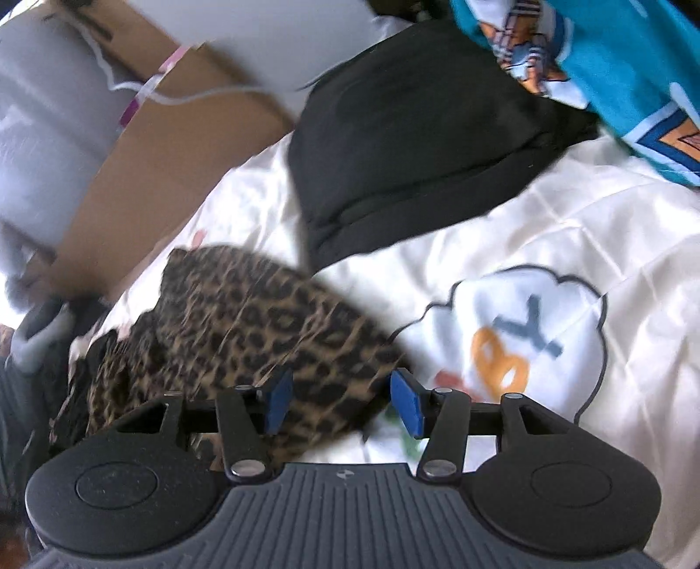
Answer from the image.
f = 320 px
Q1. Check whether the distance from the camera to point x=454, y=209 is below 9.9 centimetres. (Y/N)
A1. N

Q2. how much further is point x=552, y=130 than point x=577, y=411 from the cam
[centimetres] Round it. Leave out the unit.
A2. 4

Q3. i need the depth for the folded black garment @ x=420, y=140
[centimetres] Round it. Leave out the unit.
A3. 23

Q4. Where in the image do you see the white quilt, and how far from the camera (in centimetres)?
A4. x=547, y=245, 17 centimetres

